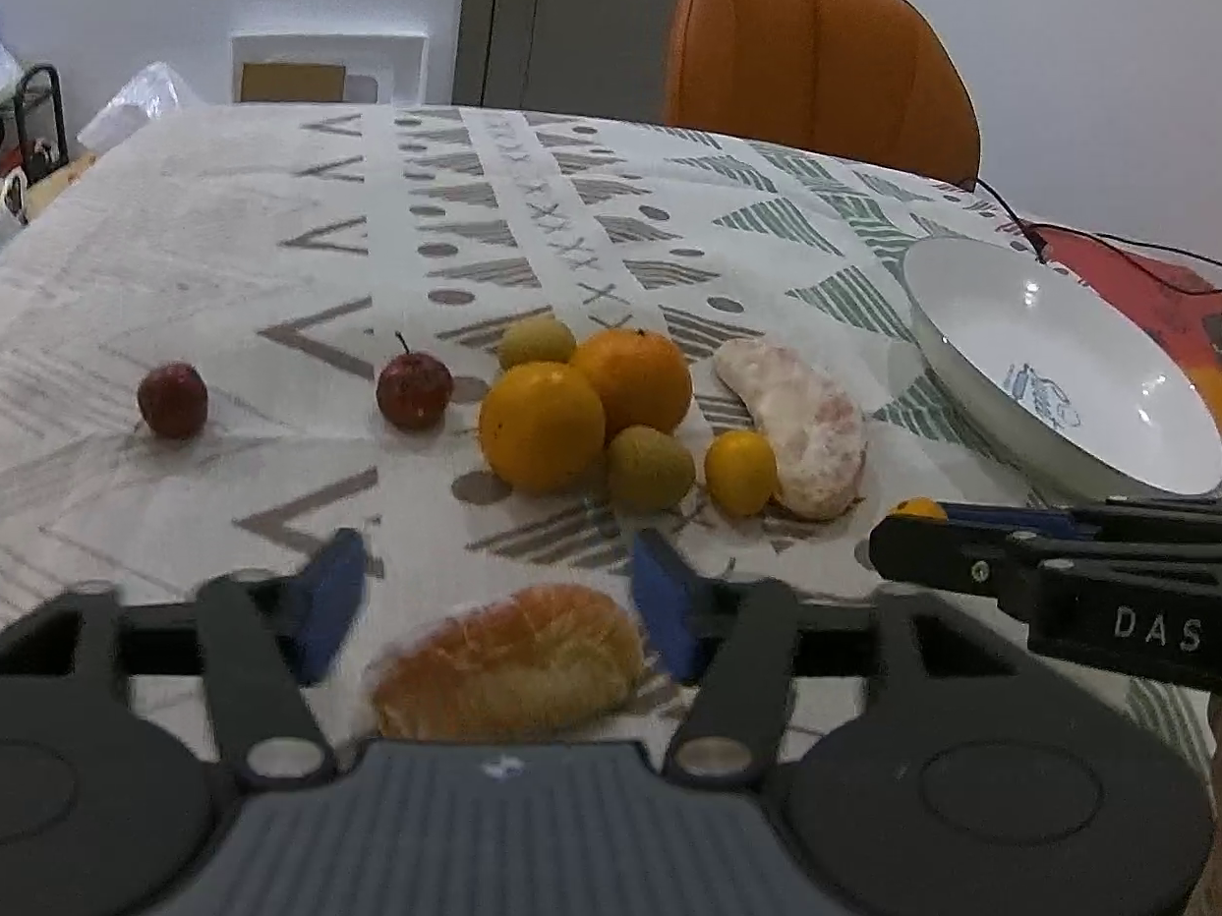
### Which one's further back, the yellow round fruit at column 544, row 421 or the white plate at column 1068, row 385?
the white plate

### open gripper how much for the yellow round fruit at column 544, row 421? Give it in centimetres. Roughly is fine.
4 cm

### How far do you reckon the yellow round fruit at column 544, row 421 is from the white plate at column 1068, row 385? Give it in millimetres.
308 mm

